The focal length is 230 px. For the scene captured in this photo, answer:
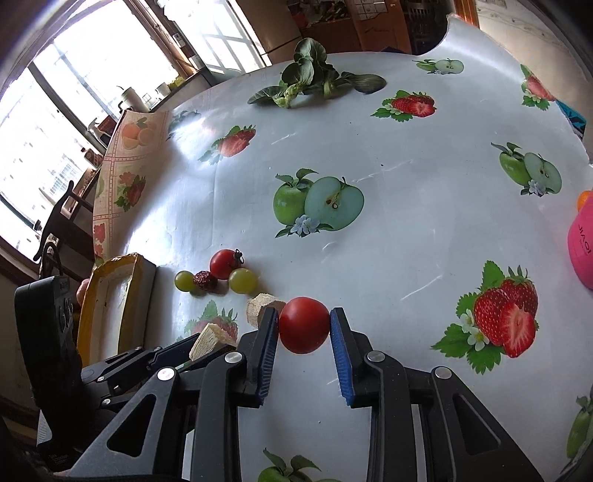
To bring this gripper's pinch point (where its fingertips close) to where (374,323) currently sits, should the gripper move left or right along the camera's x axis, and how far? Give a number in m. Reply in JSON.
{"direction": "right", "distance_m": 0.049}

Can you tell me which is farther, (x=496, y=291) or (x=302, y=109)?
(x=302, y=109)

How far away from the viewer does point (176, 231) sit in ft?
0.921

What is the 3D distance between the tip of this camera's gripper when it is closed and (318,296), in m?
0.051

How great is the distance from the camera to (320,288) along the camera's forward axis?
7.15 inches

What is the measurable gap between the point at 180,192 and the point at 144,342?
0.720 ft

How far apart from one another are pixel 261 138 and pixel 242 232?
14.1 cm

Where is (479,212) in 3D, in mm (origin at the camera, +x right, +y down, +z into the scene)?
(152, -37, 150)

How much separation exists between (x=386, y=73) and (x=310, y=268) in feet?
1.110

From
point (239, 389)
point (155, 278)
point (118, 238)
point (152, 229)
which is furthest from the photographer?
point (118, 238)

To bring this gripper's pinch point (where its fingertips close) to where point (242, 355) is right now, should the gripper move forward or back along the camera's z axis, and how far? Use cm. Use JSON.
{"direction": "back", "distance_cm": 5.5}

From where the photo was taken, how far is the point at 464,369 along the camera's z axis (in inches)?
4.20

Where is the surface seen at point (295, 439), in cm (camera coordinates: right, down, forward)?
(-0.5, 13.4, 12.7)

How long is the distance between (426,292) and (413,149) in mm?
151

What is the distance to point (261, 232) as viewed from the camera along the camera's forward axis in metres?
0.229

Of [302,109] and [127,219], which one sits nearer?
[302,109]

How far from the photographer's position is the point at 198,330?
207mm

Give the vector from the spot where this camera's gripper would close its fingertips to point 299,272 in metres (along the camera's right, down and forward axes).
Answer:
(-0.004, -0.021, 0.066)

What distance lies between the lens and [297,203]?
224 millimetres

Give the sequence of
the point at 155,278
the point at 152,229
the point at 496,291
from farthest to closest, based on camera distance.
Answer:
the point at 152,229 > the point at 155,278 > the point at 496,291

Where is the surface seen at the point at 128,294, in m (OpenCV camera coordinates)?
(-0.216, 0.049, 0.219)

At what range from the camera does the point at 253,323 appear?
0.166 metres

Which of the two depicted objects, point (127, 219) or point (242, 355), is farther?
point (127, 219)

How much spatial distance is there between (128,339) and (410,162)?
37.2cm

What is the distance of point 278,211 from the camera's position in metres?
0.229

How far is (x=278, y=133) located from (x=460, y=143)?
0.737 feet

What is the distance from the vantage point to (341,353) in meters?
0.083
